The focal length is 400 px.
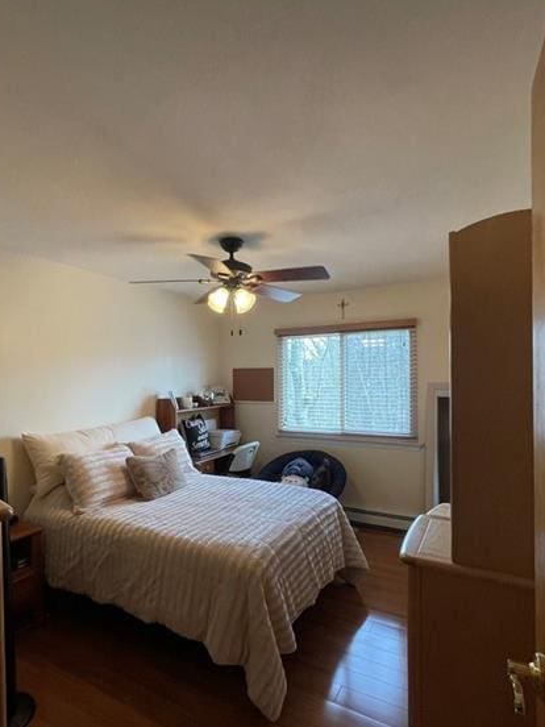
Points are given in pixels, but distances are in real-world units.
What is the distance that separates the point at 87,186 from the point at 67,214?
384mm

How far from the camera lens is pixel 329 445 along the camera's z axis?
428cm

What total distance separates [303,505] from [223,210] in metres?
1.85

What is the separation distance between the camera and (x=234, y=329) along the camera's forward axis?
4818 mm

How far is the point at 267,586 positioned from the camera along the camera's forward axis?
1830 millimetres

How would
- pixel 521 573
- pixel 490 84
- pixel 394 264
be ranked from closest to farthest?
pixel 521 573 → pixel 490 84 → pixel 394 264

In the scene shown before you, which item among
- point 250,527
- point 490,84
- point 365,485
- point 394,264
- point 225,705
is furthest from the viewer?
point 365,485

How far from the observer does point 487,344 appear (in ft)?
3.76

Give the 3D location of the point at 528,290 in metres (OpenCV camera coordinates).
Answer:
(0.65, -0.18, 1.11)

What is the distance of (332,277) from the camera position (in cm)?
376

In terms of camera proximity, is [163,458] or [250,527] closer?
[250,527]

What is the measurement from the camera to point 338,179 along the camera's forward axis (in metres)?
1.92

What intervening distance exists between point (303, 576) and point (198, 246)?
2120mm

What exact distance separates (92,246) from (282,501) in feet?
6.98

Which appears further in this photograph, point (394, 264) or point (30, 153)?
point (394, 264)

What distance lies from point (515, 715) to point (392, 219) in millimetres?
2198

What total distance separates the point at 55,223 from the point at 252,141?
134 cm

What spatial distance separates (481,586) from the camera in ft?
3.56

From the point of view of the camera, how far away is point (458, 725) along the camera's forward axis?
1.08m

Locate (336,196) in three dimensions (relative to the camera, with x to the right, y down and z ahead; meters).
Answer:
(0.30, -0.81, 2.09)

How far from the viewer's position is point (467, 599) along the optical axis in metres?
1.10

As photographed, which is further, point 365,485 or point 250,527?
point 365,485

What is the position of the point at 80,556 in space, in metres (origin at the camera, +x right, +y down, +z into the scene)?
(-1.14, 1.14, 2.23)
